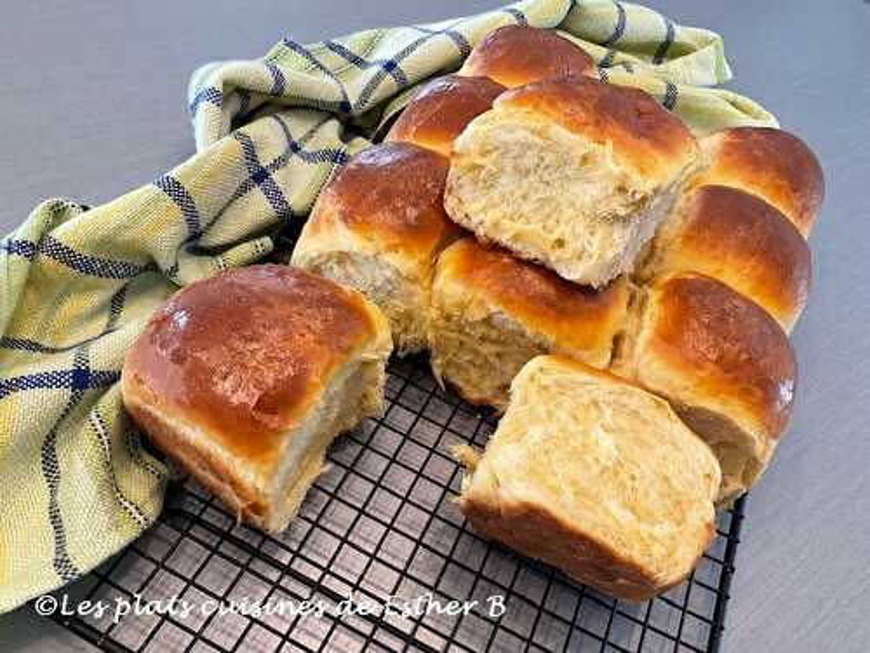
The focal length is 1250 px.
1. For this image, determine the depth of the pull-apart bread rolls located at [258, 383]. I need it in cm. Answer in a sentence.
The pull-apart bread rolls located at [258, 383] appears at a camera distance of 38cm.
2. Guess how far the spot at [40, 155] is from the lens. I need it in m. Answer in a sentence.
The camera sees the spot at [40, 155] at a depth of 0.50m.
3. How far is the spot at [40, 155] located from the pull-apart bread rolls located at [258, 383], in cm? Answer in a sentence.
In the real scene, the spot at [40, 155] and the pull-apart bread rolls located at [258, 383] are separated by 19cm, point to point.
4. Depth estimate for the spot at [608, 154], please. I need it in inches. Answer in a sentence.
From the viewpoint of this photo, the spot at [608, 154] is 16in away.
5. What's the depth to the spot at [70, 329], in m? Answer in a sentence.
From the viewpoint of this photo, the spot at [70, 329] is 0.42m away.
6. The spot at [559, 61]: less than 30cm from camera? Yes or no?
No
